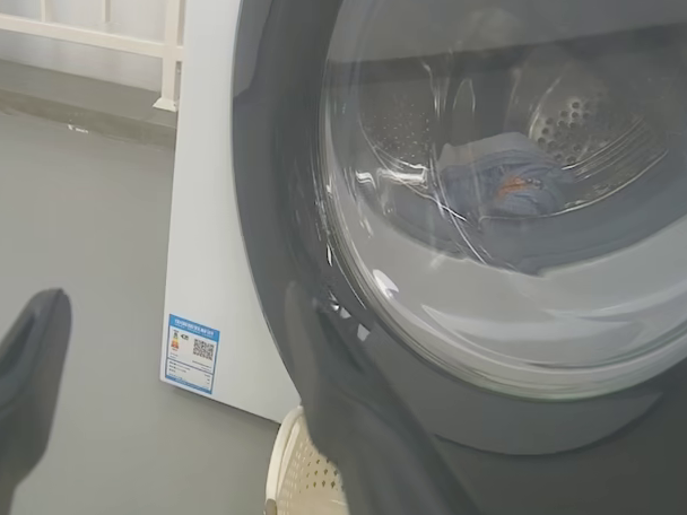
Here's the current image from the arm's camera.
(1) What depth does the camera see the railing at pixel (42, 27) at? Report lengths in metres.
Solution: About 1.248 meters.
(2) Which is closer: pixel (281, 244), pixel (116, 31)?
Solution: Pixel (281, 244).
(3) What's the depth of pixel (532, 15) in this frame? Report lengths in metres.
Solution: About 0.462 meters.
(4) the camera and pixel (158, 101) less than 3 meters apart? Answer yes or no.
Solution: Yes.
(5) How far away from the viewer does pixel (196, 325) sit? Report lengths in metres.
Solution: About 0.643 meters.
